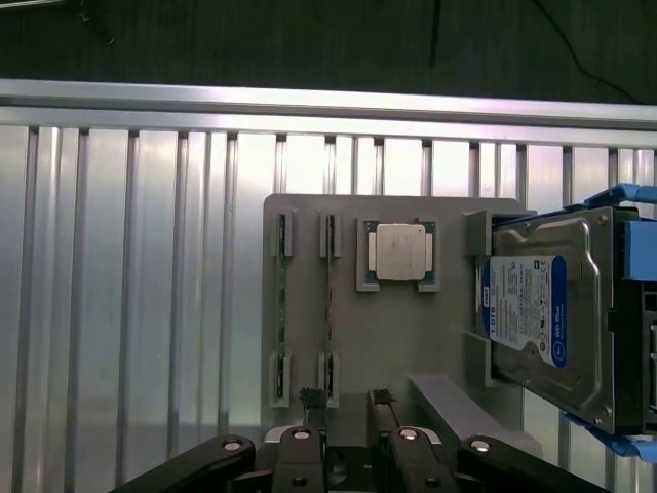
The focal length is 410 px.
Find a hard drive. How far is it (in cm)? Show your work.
Pixel: (565, 320)
Opposite edges: (564, 213), (565, 411)
Size in the image = √((565 - 564)² + (411 - 213)²) = 198 px
Actual size ≈ 10.2 cm
Depth = focal length · actual size / size in the image = 410 · 10.2 / 198 = 21.1 cm
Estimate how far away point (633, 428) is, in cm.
17.4
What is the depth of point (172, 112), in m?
0.329
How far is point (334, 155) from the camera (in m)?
0.333
